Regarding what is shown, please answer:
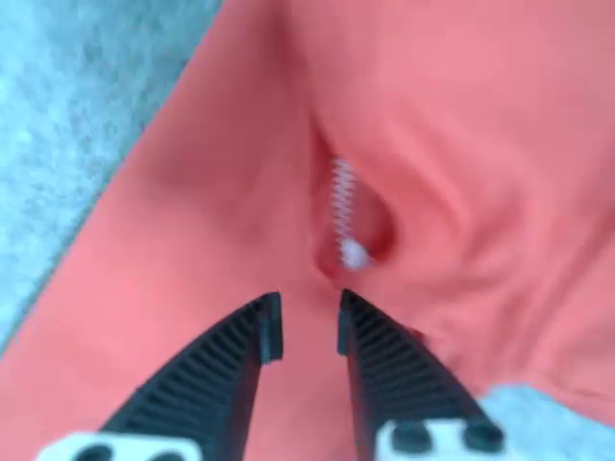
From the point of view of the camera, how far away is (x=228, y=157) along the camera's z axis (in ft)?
0.501

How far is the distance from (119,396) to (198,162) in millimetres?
118

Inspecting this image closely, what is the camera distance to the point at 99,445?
0.239 feet

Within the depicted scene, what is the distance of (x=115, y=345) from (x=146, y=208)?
0.218ft

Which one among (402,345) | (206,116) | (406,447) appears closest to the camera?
(406,447)

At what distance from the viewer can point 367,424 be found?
0.083 metres

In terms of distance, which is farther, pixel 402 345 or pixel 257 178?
pixel 257 178

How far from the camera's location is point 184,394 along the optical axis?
0.294ft

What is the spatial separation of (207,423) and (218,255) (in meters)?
0.090

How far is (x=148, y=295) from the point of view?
176 mm

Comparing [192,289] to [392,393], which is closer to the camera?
[392,393]

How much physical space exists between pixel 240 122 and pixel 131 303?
0.087 m

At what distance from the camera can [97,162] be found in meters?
0.157

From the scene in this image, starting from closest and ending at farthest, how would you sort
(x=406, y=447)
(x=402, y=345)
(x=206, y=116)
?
(x=406, y=447), (x=402, y=345), (x=206, y=116)

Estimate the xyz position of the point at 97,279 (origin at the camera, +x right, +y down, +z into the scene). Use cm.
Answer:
(-7.9, 2.1, 17.3)

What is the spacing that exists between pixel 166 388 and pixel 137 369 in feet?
0.373

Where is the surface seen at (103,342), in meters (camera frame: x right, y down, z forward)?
(-0.083, 0.049, 0.186)

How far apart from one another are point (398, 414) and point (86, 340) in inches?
5.89

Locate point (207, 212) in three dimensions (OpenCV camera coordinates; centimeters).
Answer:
(-3.4, -0.5, 16.2)

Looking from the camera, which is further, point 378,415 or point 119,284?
point 119,284

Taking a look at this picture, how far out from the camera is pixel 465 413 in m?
0.083

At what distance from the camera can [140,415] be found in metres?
0.084

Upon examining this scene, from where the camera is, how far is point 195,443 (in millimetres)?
79
